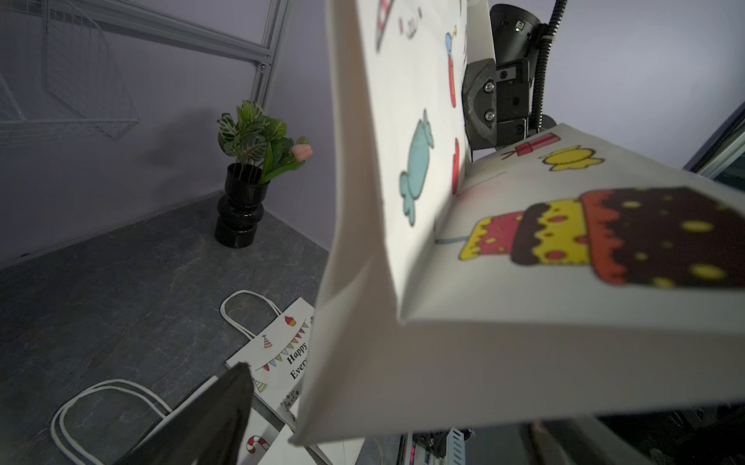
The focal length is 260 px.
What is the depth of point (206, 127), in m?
0.65
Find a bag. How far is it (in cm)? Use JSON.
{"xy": [275, 351], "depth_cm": 50.6}
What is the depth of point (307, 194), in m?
0.80
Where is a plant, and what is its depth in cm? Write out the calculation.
Pixel: (252, 139)
Endpoints: (235, 156), (286, 124)
Size in the image = sqrt((286 - 235)^2 + (156 - 124)^2) = 60 px
Real size: about 13.5 cm
Depth = focal length * real size / size in the image = 260 * 13.5 / 60 = 58.5 cm
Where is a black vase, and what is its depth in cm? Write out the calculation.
Pixel: (239, 205)
Endpoints: (231, 246), (251, 166)
Size in the image = sqrt((251 - 231)^2 + (246 - 166)^2) = 82 px
Real size: about 19.3 cm
Depth = focal length * real size / size in the image = 260 * 19.3 / 82 = 61.2 cm
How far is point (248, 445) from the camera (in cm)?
38.2
